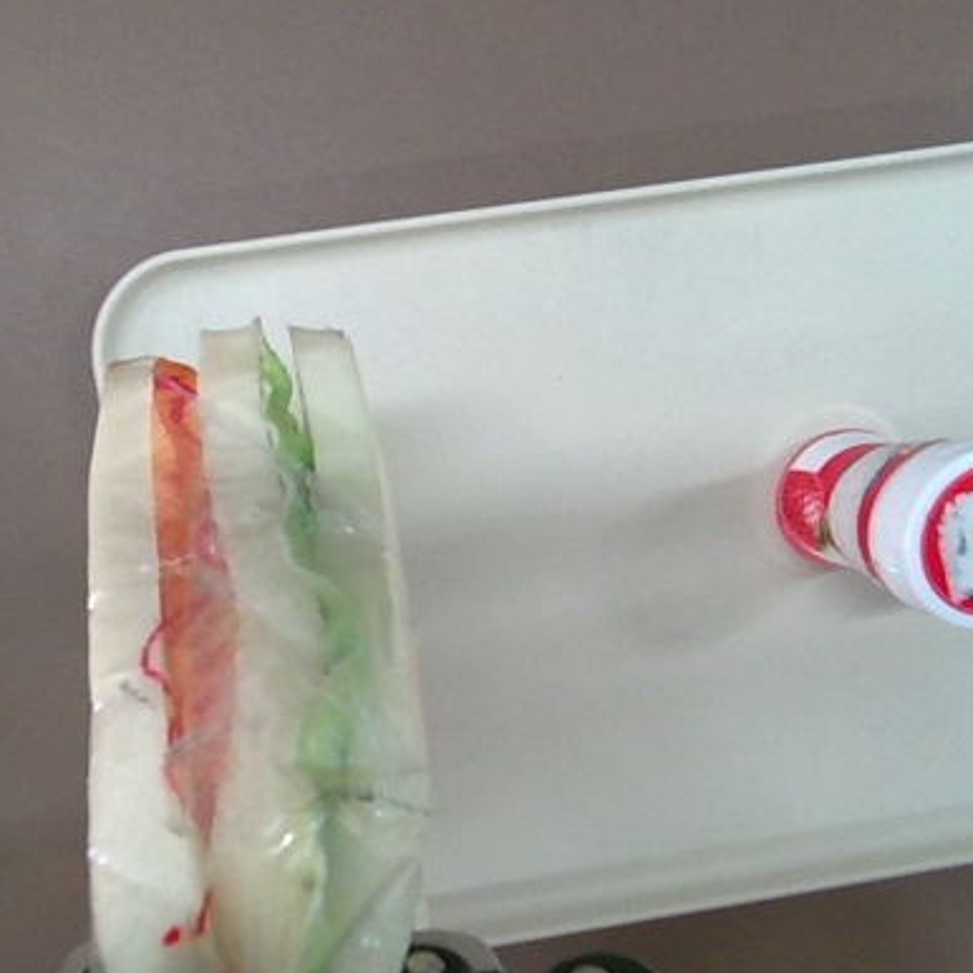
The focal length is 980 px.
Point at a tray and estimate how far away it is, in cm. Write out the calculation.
Pixel: (684, 717)
Endpoints: (612, 194), (709, 906)
Apparent size = sqrt((709 - 612)^2 + (906 - 194)^2) = 719 px
Actual size: about 26.9 cm
Depth = focal length * actual size / apparent size = 980 * 26.9 / 719 = 36.7 cm
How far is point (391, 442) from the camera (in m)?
0.342
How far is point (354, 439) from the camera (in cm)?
14.9
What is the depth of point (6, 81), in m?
0.320
